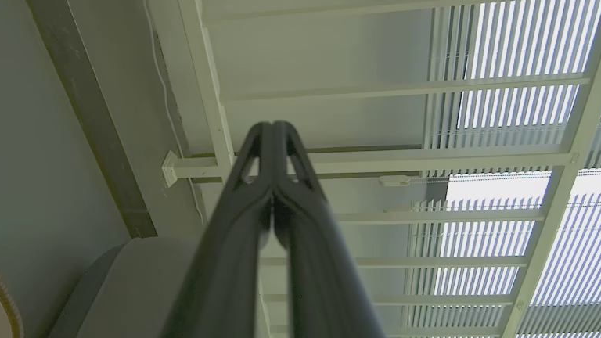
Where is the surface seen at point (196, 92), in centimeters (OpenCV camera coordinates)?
(-29.8, -21.7, 104.9)

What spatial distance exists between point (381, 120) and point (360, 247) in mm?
441

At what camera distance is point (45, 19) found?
23.26 inches

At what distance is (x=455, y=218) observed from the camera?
1139 millimetres

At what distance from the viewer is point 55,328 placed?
605 mm

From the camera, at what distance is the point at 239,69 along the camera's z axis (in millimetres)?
966

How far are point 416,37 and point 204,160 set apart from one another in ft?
1.99

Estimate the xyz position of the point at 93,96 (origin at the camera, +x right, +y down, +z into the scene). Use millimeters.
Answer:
(-403, -138, 692)

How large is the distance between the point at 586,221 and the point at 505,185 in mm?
357

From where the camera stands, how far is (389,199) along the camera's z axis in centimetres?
121.6

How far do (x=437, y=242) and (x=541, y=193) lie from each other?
308mm

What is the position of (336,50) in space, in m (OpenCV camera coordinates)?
(0.087, -0.289, 0.916)

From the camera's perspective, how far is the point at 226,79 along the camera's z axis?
0.98m

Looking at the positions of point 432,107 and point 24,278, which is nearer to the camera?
point 24,278

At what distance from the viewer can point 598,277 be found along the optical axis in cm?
139.3

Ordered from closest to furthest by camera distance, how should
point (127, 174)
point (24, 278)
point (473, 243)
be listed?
point (24, 278) → point (127, 174) → point (473, 243)

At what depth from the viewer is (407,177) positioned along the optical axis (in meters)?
1.10

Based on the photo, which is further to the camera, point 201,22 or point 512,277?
point 512,277

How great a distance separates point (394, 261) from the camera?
1.26 m

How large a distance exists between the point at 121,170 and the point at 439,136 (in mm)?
766

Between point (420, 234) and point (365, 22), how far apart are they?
2.144 ft

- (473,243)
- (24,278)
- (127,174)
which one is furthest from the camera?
(473,243)
